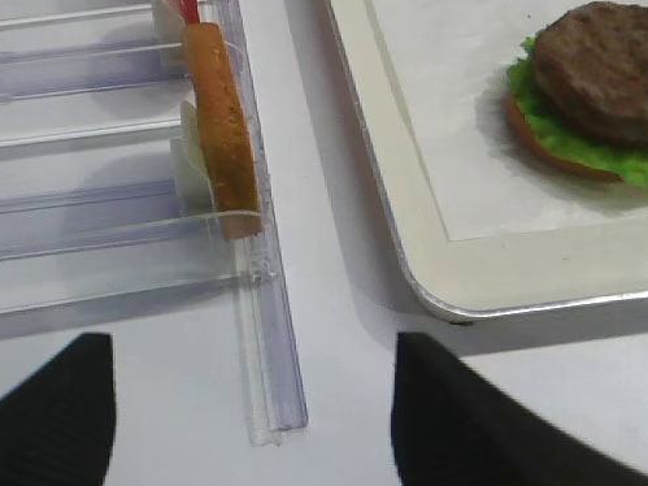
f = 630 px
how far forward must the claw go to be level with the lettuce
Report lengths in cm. 21.6 cm
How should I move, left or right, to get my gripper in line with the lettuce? Right
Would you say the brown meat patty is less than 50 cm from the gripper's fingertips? Yes
